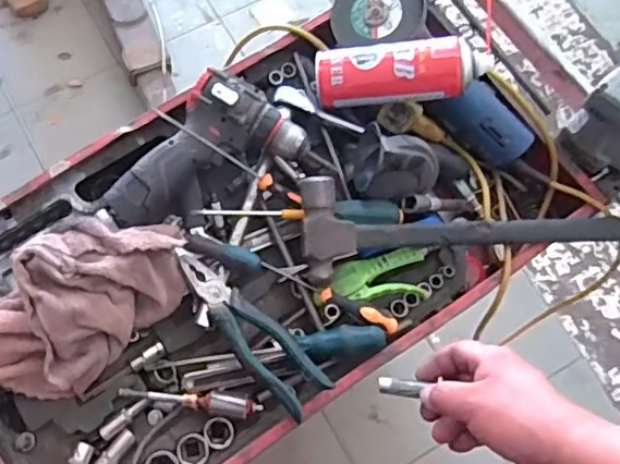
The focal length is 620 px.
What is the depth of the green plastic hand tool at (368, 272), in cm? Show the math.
Opposite edges: (334, 290), (430, 291)
Actual size parallel to the image plane ≈ 10.4 cm
Apparent size = √((430 - 334)² + (291 - 290)²) = 96 px
Depth = focal length · actual size / apparent size = 620 · 10.4 / 96 = 67.2 cm
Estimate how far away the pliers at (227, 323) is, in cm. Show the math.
Opposite edges: (191, 235), (302, 421)
Actual size parallel to the image plane ≈ 21.8 cm
Apparent size = √((302 - 191)² + (421 - 235)²) = 217 px
Depth = focal length · actual size / apparent size = 620 · 21.8 / 217 = 62.3 cm
